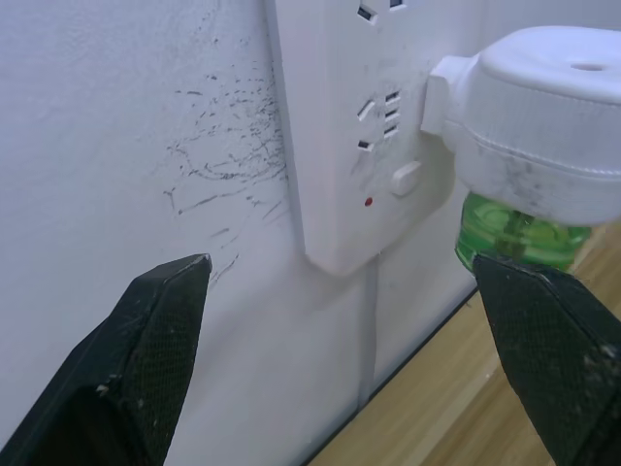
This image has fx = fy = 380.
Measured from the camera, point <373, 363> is 29.4 cm away.
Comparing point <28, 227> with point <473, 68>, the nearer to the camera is point <28, 227>.
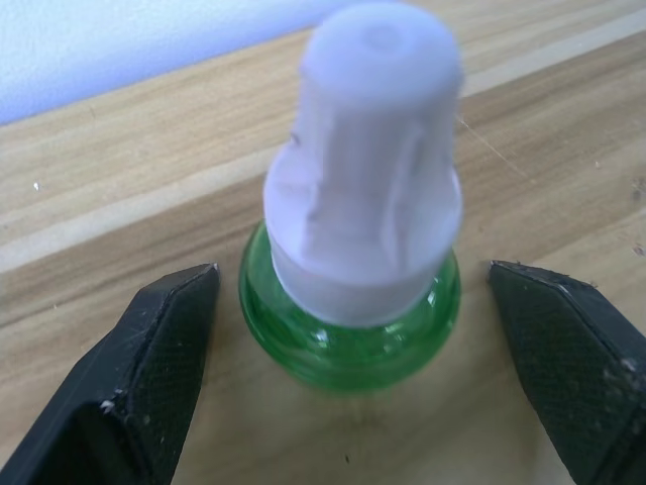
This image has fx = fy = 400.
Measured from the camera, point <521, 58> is 15.1 cm away.
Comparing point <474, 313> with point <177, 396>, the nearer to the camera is point <177, 396>.
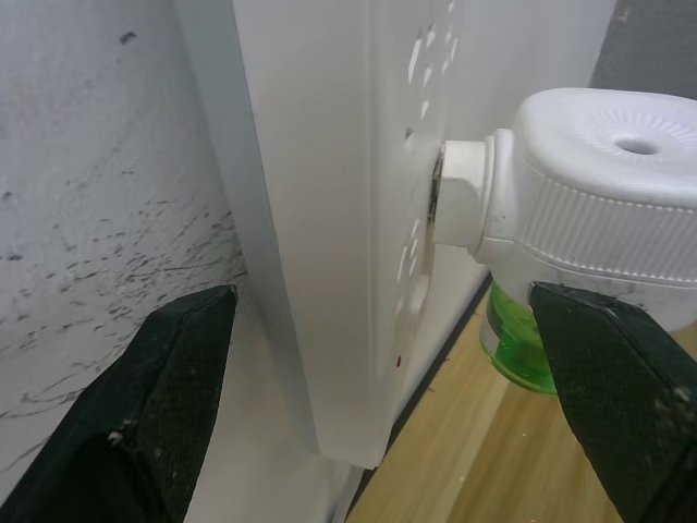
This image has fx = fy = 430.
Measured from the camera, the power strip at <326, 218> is 7.9 cm away.
